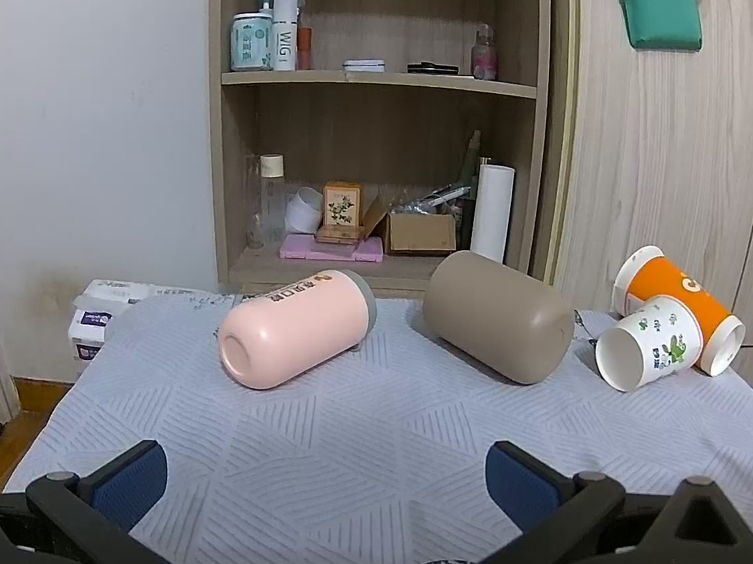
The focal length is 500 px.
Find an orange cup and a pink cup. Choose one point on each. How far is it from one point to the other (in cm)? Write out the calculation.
Orange cup: at (647, 276), depth ≈ 41.1 cm
Pink cup: at (286, 330), depth ≈ 32.5 cm
Gap across the image ≈ 34.6 cm
Depth gap = 41.1 − 32.5 = 8.6 cm
Total distance = √(gap across the image² + depth gap²) = √(34.6² + 8.6²) = 35.7 cm
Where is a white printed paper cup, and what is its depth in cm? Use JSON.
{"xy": [654, 342], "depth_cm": 31.8}
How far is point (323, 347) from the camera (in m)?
0.349
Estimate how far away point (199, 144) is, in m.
1.029
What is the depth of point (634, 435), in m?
0.294
